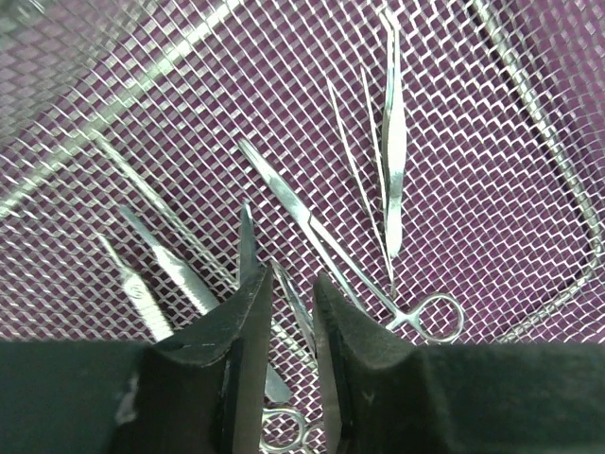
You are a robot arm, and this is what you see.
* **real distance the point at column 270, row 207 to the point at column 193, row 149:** 0.041 m
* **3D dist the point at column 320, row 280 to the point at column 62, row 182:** 0.114 m
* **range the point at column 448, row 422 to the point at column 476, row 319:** 0.188 m
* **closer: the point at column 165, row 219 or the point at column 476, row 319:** the point at column 165, row 219
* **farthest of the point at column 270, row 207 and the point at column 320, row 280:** the point at column 270, row 207
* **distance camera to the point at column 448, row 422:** 0.030 m
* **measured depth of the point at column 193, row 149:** 0.153 m
